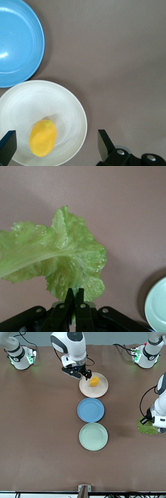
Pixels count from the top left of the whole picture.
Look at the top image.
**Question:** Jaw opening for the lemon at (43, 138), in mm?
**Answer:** I'd estimate 58 millimeters.

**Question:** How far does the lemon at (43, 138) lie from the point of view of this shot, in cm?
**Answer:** Close to 28.5 centimeters.

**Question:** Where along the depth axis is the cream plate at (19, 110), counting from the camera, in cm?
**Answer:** Approximately 33.4 centimeters.

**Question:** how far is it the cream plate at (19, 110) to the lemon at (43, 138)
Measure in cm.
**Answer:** Around 9.4 centimeters.

